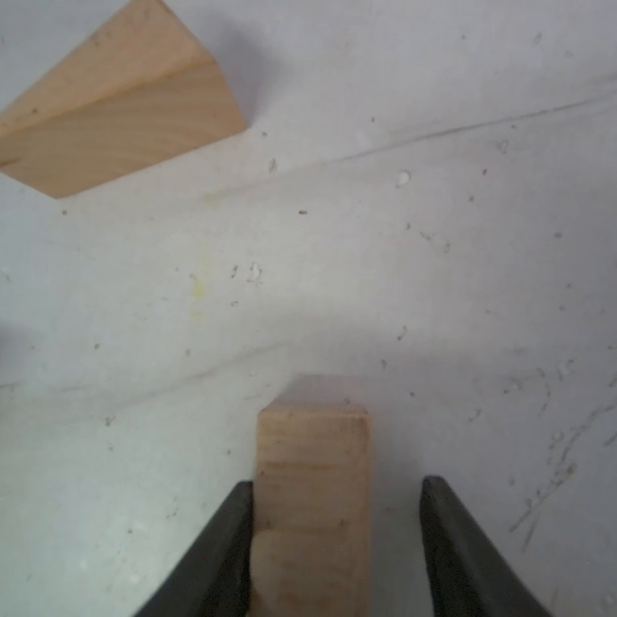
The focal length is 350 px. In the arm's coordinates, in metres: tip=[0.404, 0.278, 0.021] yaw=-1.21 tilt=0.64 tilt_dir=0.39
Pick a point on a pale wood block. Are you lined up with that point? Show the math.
Pale wood block: pixel (311, 545)
Where the gripper would land if it went straight down: (340, 500)
Offset right in the picture ≈ -0.006 m
Offset up in the picture ≈ -0.004 m
Picture right, in the arm's axes = (cos(yaw), sin(yaw)) = (cos(-1.21), sin(-1.21)) = (0.353, -0.936)
Picture up, in the arm's axes = (-sin(yaw), cos(yaw)) = (0.936, 0.353)
Move = offset right × picture right + offset up × picture up = -0.006 × (0.353, -0.936) + (-0.004) × (0.936, 0.353) = (-0.006, 0.004) m
New position = tip + move = (0.404, 0.278) + (-0.006, 0.004) = (0.398, 0.282) m
Distance to move = √((-0.006)² + 0.004²) = 0.007 m
Lined up (within 0.02 m)? 0.007 < 0.02, so yes
